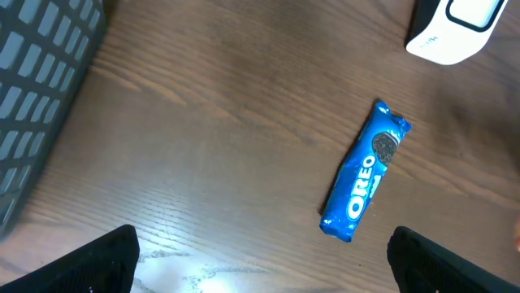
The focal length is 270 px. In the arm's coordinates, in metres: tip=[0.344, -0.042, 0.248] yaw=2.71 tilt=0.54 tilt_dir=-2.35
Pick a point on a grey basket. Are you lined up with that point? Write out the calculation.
Grey basket: pixel (51, 28)
Where the gripper would land: (222, 181)
Gap right in the picture: about -0.149 m
Gap up in the picture: about 0.135 m
Picture right, in the arm's axes = (cos(yaw), sin(yaw)) = (cos(2.71), sin(2.71)) = (-0.908, 0.418)
Picture up, in the arm's axes = (-sin(yaw), cos(yaw)) = (-0.418, -0.908)
Move = gap right * picture right + gap up * picture up = -0.149 * (-0.908, 0.418) + 0.135 * (-0.418, -0.908) = (0.079, -0.185) m
Goal = tip + move = (0.344, -0.042) + (0.079, -0.185) = (0.423, -0.227) m
Distance to move = sqrt(0.079^2 + (-0.185)^2) = 0.201 m
Lined up (within 0.02 m)? 0.201 >= 0.02, so no
